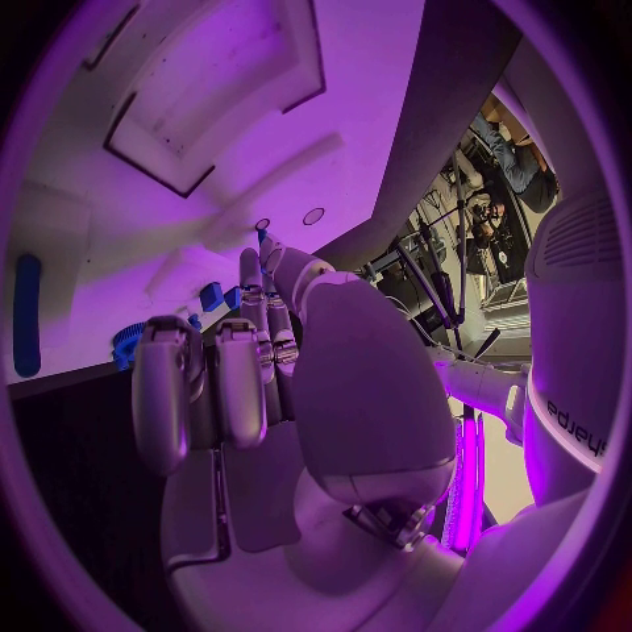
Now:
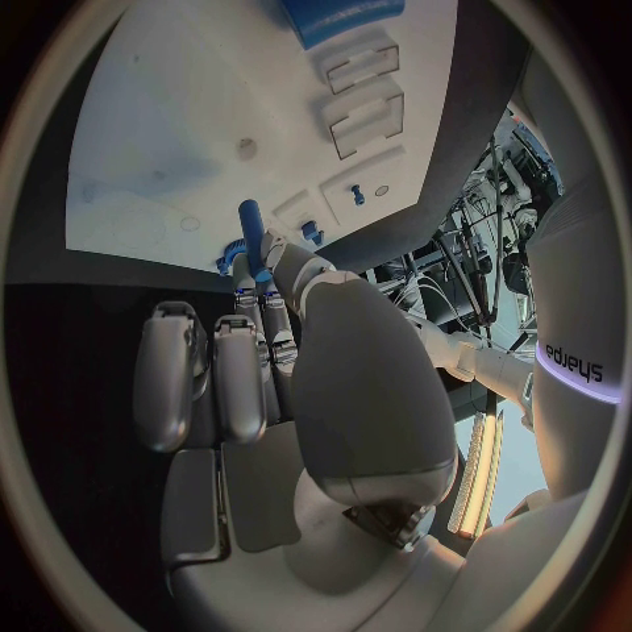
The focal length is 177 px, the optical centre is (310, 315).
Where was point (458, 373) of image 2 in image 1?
hidden
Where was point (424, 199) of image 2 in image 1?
[380, 211]
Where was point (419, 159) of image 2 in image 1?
[372, 158]
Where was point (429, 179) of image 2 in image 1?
[387, 185]
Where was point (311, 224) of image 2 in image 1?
[210, 290]
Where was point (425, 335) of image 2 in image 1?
hidden
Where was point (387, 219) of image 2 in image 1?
[332, 244]
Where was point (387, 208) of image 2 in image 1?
[329, 234]
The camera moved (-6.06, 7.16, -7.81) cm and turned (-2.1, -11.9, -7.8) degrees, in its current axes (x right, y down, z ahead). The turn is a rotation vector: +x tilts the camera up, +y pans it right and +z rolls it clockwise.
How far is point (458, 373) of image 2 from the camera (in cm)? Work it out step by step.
Same point in image 1: hidden, so can't triangulate
Depth by eye: about 37.1 cm
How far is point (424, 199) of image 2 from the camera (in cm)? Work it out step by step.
Same point in image 1: (380, 211)
Lens distortion: too large to triangulate
Depth by eye: about 28.5 cm
